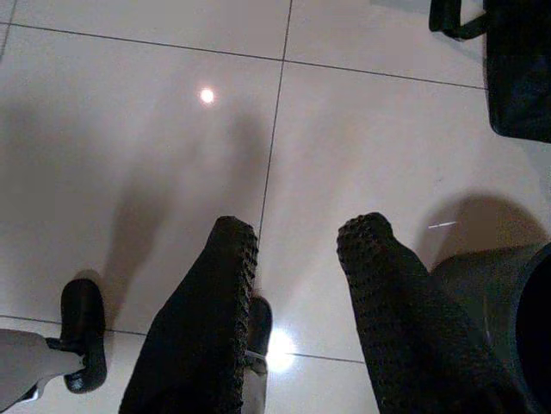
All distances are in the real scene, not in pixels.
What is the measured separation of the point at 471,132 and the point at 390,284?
0.715 m

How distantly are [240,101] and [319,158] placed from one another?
0.187m

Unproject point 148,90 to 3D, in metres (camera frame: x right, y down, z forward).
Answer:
(-0.243, -0.217, 0.673)

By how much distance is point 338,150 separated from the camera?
66.1 centimetres

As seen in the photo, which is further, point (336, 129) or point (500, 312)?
point (336, 129)

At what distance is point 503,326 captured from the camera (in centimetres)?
44.1

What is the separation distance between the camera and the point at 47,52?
2.233 feet

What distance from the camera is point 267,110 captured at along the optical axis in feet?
2.195

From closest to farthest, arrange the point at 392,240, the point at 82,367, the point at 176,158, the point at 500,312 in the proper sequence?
the point at 392,240
the point at 500,312
the point at 82,367
the point at 176,158

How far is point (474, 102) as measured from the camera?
68.2cm

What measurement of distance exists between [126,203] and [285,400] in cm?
44.6

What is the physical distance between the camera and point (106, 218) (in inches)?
24.99

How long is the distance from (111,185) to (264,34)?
0.415m

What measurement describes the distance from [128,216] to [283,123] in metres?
0.334

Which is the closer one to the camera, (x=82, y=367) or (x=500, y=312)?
(x=500, y=312)

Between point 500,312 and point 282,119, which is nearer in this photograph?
point 500,312

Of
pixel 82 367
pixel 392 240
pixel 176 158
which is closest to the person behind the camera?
pixel 392 240

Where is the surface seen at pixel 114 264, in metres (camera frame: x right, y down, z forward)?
(-0.286, 0.109, 0.624)

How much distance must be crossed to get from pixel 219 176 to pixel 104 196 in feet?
0.695

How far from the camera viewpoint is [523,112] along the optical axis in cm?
61.5

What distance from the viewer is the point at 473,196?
657 millimetres

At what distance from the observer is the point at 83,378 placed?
0.554 metres

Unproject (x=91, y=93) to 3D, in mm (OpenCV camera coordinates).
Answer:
(-351, -210, 670)
